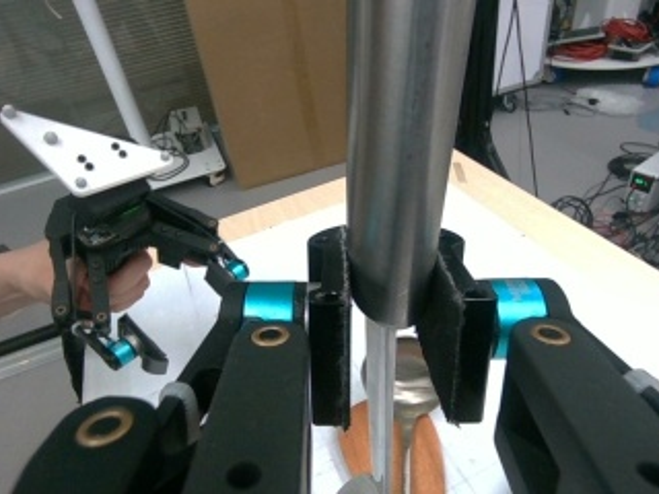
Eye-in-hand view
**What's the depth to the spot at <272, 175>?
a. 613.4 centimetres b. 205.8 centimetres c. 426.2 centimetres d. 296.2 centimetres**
b.

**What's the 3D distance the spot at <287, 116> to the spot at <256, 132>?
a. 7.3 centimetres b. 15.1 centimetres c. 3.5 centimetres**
b.

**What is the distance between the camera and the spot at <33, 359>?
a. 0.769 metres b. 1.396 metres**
b.

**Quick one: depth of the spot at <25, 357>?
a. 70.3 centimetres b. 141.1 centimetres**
b.

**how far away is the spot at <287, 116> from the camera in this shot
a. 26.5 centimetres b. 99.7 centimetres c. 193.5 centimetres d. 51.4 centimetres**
c.

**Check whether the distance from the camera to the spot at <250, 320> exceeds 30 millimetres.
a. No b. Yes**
b.

